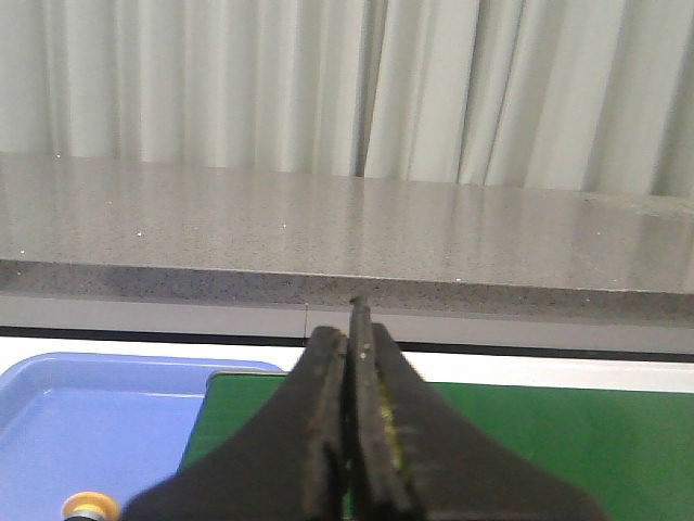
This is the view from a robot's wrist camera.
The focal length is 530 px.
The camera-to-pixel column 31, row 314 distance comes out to six hundred eleven millimetres.
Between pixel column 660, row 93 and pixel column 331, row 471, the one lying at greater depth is pixel column 660, row 93.
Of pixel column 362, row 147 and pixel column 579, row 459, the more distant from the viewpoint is pixel column 362, row 147.
